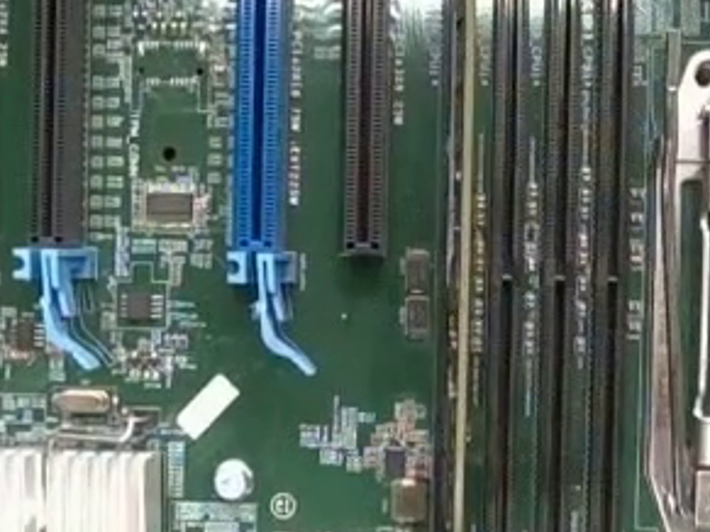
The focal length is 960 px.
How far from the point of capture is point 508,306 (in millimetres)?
189

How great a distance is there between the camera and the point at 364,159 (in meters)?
0.19

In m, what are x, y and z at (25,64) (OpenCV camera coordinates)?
(-0.067, -0.041, 0.199)

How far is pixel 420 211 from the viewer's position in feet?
0.63

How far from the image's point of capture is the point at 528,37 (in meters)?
0.19

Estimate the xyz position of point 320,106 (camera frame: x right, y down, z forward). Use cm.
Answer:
(-0.7, -3.2, 19.4)

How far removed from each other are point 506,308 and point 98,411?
8.4cm

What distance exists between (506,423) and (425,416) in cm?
1.6

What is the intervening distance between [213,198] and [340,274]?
0.098 feet

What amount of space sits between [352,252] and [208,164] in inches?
1.40

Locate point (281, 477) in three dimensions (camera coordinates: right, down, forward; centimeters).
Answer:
(-1.5, 4.3, 19.4)

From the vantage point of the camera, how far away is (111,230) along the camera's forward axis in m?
0.20

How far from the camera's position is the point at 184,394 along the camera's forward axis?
0.20 metres

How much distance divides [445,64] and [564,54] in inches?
0.93

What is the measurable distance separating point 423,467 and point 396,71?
79 millimetres

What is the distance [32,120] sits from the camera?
19.6 cm

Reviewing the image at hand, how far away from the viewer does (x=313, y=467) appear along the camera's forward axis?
19.4 centimetres

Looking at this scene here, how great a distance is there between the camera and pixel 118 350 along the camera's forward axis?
197mm
